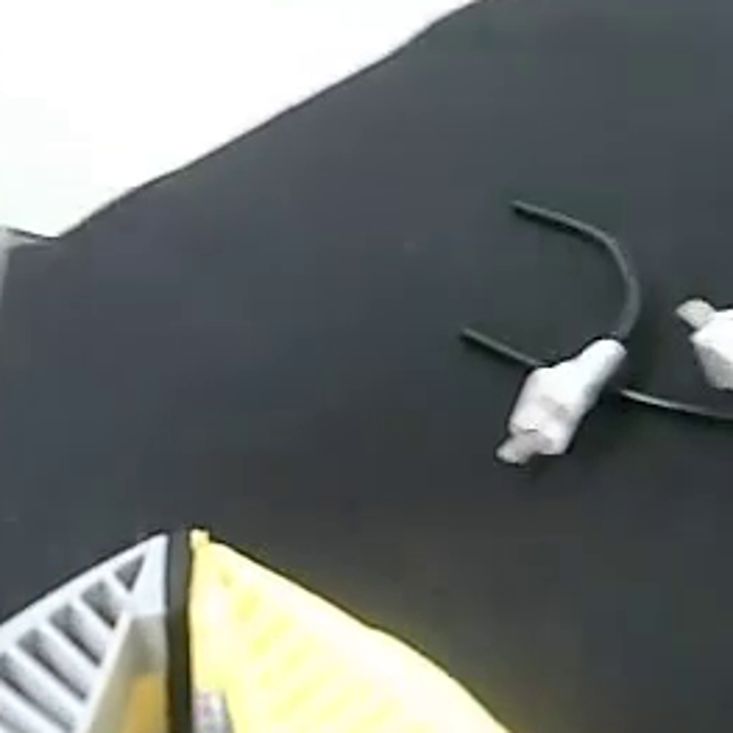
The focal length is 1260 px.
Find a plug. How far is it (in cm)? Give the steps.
Position in the image: (558, 394)
Edges: (526, 379), (584, 417)
Size in the image = √((584 − 526)² + (417 − 379)²) = 69 px
Physical size ≈ 1.9 cm
Depth = focal length × physical size / size in the image = 1260 × 1.9 / 69 = 34.7 cm
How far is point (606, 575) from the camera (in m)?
0.304
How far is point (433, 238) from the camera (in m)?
0.466
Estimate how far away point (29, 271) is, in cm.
52.1
